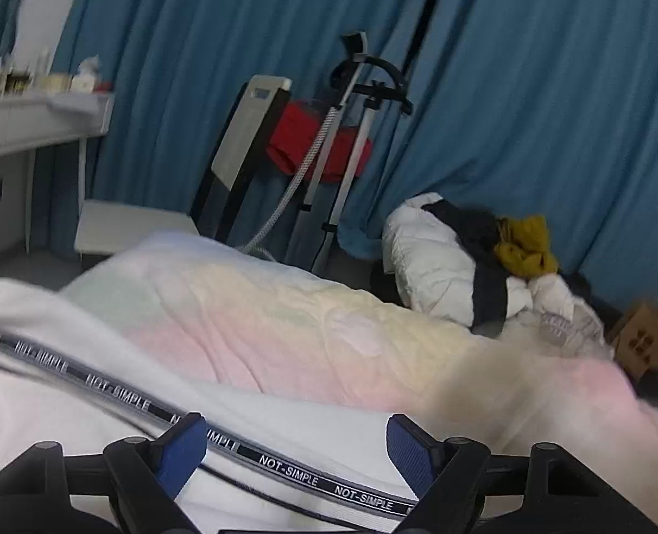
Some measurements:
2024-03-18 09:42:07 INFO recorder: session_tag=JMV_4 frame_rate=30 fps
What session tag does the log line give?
JMV_4
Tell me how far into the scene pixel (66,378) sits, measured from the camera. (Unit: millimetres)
Depth: 192 mm.
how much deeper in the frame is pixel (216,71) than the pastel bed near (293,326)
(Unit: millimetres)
988 mm farther.
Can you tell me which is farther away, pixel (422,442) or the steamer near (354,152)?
I think the steamer near (354,152).
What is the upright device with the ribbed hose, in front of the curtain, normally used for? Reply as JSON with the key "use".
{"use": "steaming wrinkles out of clothes"}
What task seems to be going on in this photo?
Handling or folding a white garment
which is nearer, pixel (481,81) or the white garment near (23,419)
Going with the white garment near (23,419).
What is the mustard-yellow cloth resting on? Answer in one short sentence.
The mustard-yellow cloth is on top of a pile of dark and white fabric items.
